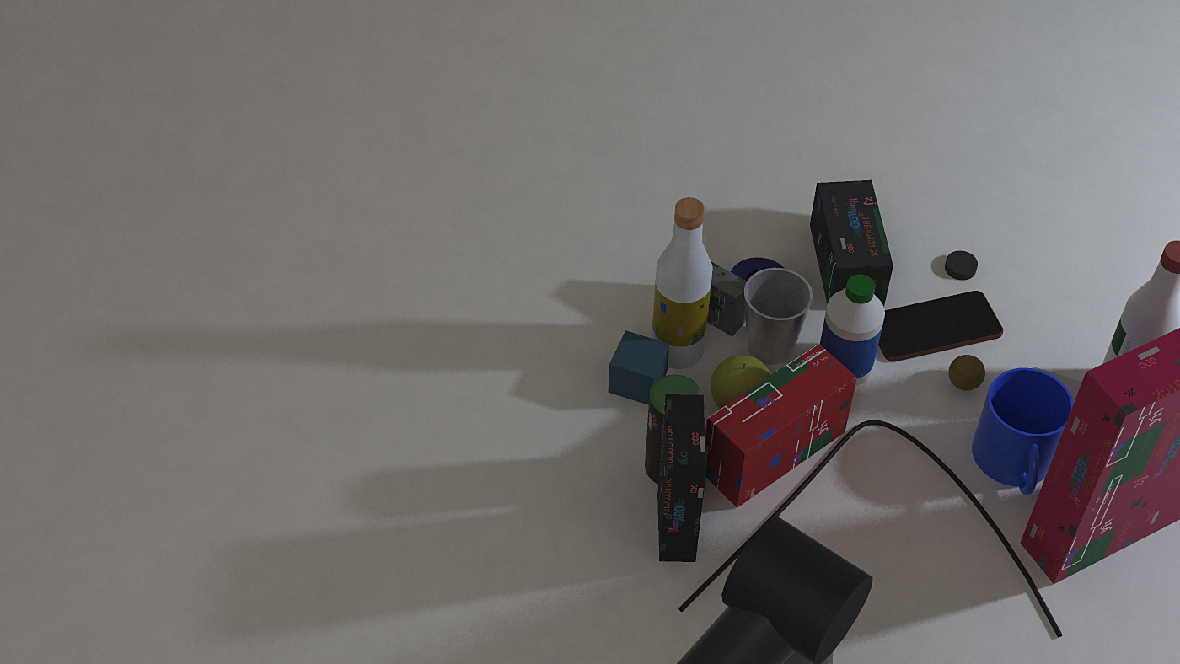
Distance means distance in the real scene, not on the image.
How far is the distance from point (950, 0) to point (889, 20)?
9.6 centimetres

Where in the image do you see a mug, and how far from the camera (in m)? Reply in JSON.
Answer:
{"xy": [1025, 412], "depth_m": 1.901}

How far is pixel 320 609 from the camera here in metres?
1.758

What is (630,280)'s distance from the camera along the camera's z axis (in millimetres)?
2038

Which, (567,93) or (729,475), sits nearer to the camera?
(729,475)

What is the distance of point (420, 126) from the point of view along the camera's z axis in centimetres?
219.2

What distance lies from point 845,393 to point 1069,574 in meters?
0.291

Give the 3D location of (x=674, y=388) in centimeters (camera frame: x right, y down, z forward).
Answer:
(8.6, 5.7, 177.1)

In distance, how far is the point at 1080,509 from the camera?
5.543 ft

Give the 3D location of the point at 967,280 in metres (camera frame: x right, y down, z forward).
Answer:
(0.440, -0.060, 2.046)

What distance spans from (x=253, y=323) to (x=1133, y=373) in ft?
3.158

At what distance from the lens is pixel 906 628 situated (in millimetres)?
1755

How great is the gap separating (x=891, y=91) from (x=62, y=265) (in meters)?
1.046

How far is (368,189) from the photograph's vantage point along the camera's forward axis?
212.3cm

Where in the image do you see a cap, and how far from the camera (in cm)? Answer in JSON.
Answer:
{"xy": [961, 265], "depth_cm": 204.5}

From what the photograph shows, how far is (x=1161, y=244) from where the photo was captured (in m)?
2.085

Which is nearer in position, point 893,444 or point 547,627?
point 547,627

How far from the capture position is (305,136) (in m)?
2.179

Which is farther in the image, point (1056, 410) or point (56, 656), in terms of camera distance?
point (1056, 410)
